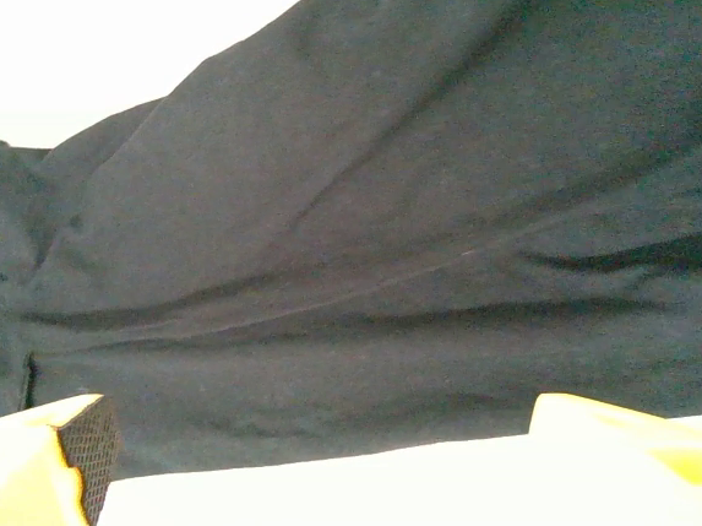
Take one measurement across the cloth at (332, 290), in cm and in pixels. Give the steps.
Actual size ≈ 21.4 cm
Endpoints: (300, 3), (351, 453)
Size in pixels = √((351 - 300)² + (453 - 3)²) = 453 px
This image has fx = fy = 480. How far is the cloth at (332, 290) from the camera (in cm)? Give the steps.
Distance = focal length × actual size / size in pixels = 480 × 21.4 / 453 = 22.7 cm
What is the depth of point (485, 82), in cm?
18.9
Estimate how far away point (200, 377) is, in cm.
27.0
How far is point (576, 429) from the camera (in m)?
0.078
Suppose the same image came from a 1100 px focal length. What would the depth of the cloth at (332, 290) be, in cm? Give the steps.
Distance = focal length × actual size / size in pixels = 1100 × 21.4 / 453 = 52.0 cm
